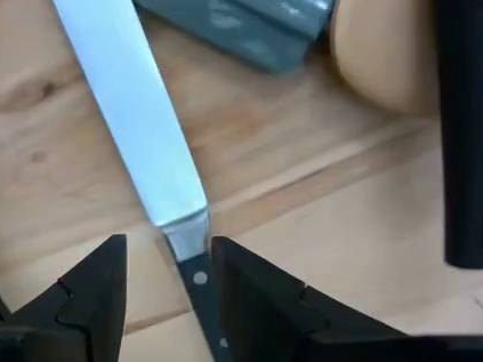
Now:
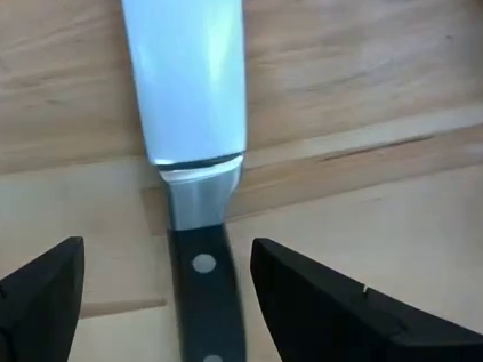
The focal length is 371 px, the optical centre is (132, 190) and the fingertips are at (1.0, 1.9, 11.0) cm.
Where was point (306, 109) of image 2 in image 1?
[240, 171]
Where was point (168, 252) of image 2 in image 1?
[179, 275]
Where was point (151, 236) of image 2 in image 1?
[167, 268]
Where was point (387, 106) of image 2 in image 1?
[291, 157]
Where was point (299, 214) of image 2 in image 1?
[256, 235]
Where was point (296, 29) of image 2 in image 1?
[220, 129]
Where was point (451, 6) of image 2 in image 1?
[308, 96]
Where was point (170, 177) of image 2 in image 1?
[167, 230]
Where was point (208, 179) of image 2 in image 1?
[190, 227]
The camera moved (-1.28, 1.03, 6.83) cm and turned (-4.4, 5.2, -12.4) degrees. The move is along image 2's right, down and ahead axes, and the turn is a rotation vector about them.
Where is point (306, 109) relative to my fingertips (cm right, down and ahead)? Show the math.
Match in image 1: (240, 171)
Lens distortion: small
Without the rotation = (240, 171) rotated by (4.4, -5.2, 12.4) degrees = (210, 163)
Shift in x = 210 - 306 = -96 px
Pixels from centre = 210 - 132 = 78 px
Depth = (focal length · move right - pixels from centre · move ahead) / shift = (371 · (-1.28) - 78 · 6.83) / (-96) = (-474.88 - 532.74) / (-96) = -1007.62 / (-96) = 10.5 cm
Right of the camera = (x - centre x) · depth / focal length = (306 - 132) · 10.5 / 371 = 4.9 cm
Down from the camera = (y - centre y) · depth / focal length = (109 - 190) · 10.5 / 371 = -2.3 cm
From the fingertips = (right, down, depth) - fingertips = (4.9, -2.3, 10.5) - (1.0, 1.9, 11.0) = (3.9, -4.2, -0.5) cm
Between the fingers? no
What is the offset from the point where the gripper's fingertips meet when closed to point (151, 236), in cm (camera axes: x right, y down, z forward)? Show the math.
Match in image 1: (167, 268)
Lens distortion: small
Without the rotation = (167, 268) rotated by (4.4, -5.2, 12.4) degrees = (119, 241)
Shift in x = 119 - 151 = -32 px
Pixels from centre = 119 - 132 = -13 px
Depth = (focal length · move right - pixels from centre · move ahead) / shift = (371 · (-1.28) - (-13) · 6.83) / (-32) = (-474.88 - (-88.79)) / (-32) = -386.09 / (-32) = 12.1 cm
Right of the camera = (x - centre x) · depth / focal length = (151 - 132) · 12.1 / 371 = 0.6 cm
Down from the camera = (y - centre y) · depth / focal length = (236 - 190) · 12.1 / 371 = 1.5 cm
From the fingertips = (right, down, depth) - fingertips = (0.6, 1.5, 12.1) - (1.0, 1.9, 11.0) = (-0.4, -0.4, 1.1) cm
Between the fingers? maybe
